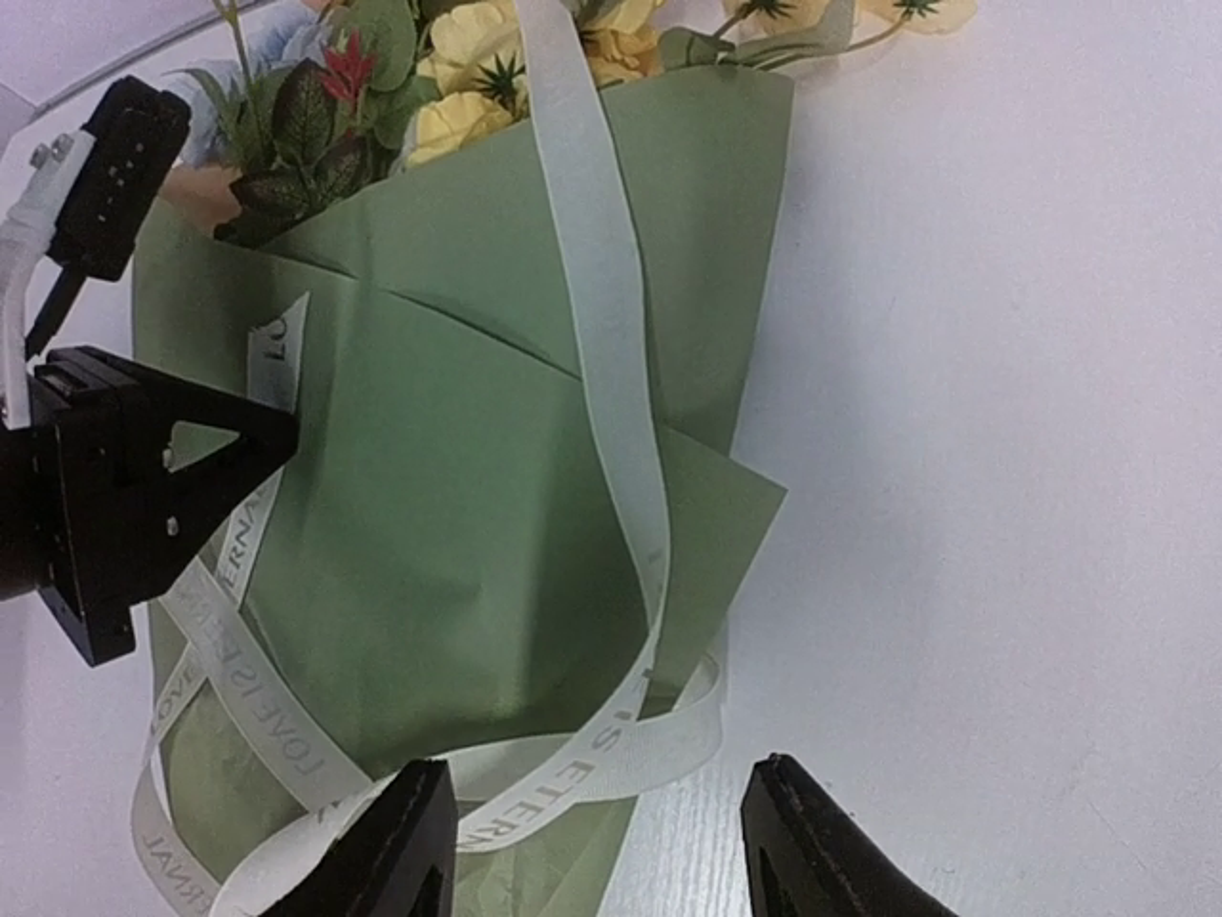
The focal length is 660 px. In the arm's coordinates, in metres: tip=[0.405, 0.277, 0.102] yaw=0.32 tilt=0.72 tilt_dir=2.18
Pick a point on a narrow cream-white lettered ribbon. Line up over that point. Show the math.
Narrow cream-white lettered ribbon: pixel (611, 383)
Where the gripper would land: (675, 713)
Offset right in the image ≈ -0.013 m
Offset up in the image ≈ 0.088 m
Image right, in the arm's axes = (cos(yaw), sin(yaw)) = (cos(0.32), sin(0.32)) = (0.949, 0.315)
Image up, in the arm's axes = (-sin(yaw), cos(yaw)) = (-0.315, 0.949)
Move = offset right · image right + offset up · image up = -0.013 · (0.949, 0.315) + 0.088 · (-0.315, 0.949) = (-0.040, 0.079) m
Target = tip + move = (0.405, 0.277) + (-0.040, 0.079) = (0.365, 0.356) m
Length of the move = √((-0.040)² + 0.079²) = 0.089 m
Lined up before the move (within 0.02 m)? 0.089 ≥ 0.02, so no
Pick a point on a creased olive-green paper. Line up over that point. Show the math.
Creased olive-green paper: pixel (459, 478)
Where the gripper would land: (675, 713)
Offset right in the image ≈ -0.055 m
Offset up in the image ≈ 0.063 m
Image right, in the arm's axes = (cos(yaw), sin(yaw)) = (cos(0.32), sin(0.32)) = (0.949, 0.315)
Image up, in the arm's axes = (-sin(yaw), cos(yaw)) = (-0.315, 0.949)
Move = offset right · image right + offset up · image up = -0.055 · (0.949, 0.315) + 0.063 · (-0.315, 0.949) = (-0.072, 0.042) m
Target = tip + move = (0.405, 0.277) + (-0.072, 0.042) = (0.333, 0.319) m
Length of the move = √((-0.072)² + 0.042²) = 0.083 m
Lined up before the move (within 0.02 m)? 0.083 ≥ 0.02, so no
